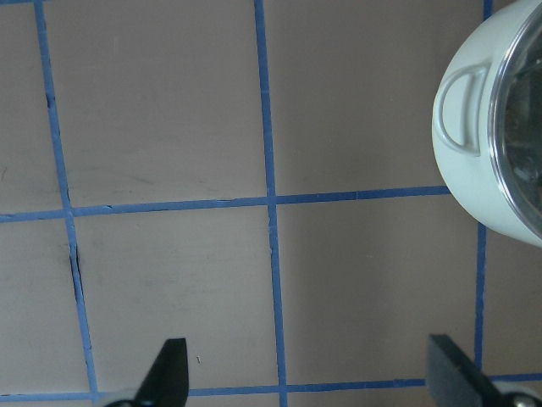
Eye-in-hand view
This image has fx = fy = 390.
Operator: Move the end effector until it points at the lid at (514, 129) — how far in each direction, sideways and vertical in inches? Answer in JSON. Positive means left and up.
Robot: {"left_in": -9.2, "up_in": 4.3}
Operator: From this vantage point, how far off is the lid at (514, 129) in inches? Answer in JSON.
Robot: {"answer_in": 15.7}
